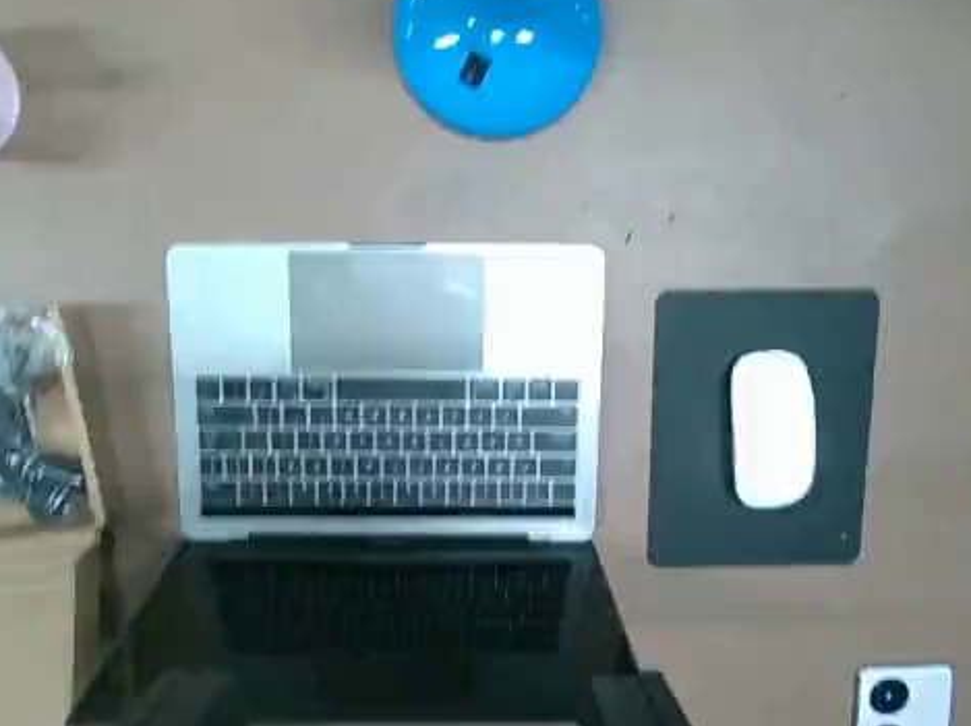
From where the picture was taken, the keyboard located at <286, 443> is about 579 mm away.
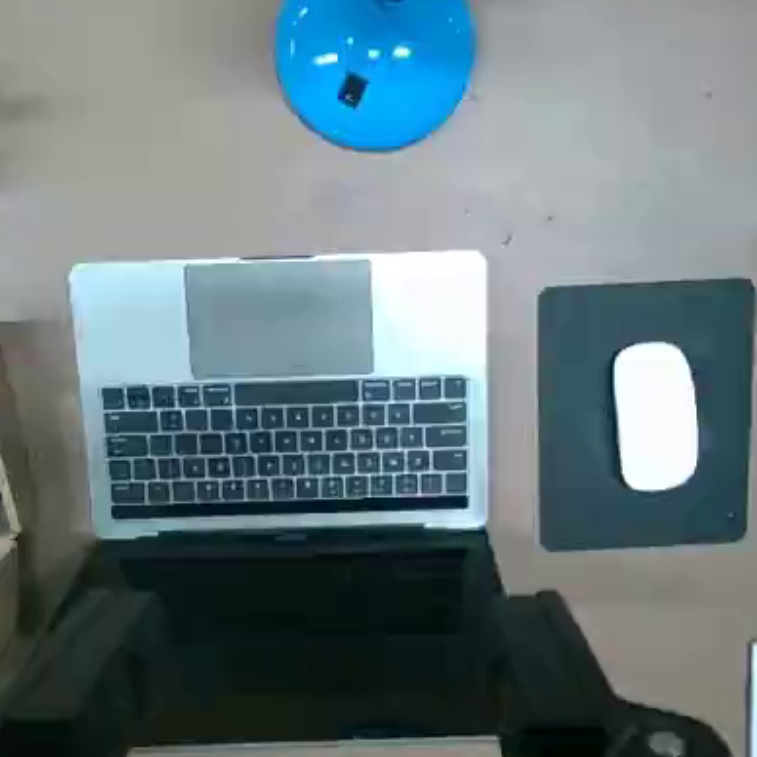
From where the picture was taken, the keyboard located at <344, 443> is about 573 mm away.
